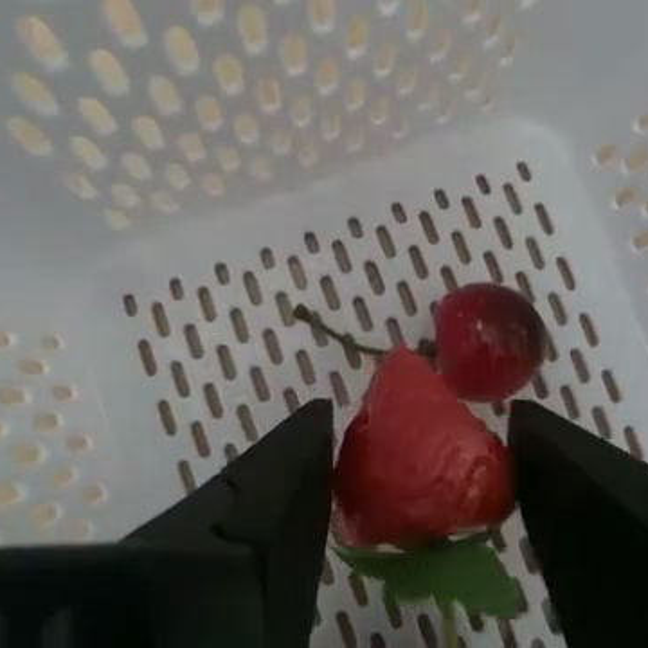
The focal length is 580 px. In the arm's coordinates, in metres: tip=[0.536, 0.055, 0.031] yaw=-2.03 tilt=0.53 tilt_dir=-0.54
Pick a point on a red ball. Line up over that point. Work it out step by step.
Red ball: pixel (488, 339)
Spot straight below the gripper: (429, 431)
Gap right in the picture ~ 0.013 m
Gap up in the picture ~ 0.019 m
Picture right, in the arm's axes = (cos(yaw), sin(yaw)) = (cos(-2.03), sin(-2.03)) = (-0.443, -0.896)
Picture up, in the arm's axes = (-sin(yaw), cos(yaw)) = (0.896, -0.443)
Move = gap right * picture right + gap up * picture up = 0.013 * (-0.443, -0.896) + 0.019 * (0.896, -0.443) = (0.011, -0.020) m
New position = tip + move = (0.536, 0.055) + (0.011, -0.020) = (0.547, 0.035) m
Length of the move = sqrt(0.011**2 + (-0.020)**2) = 0.023 m
Lined up already (within 0.02 m)? 0.023 >= 0.02, so no
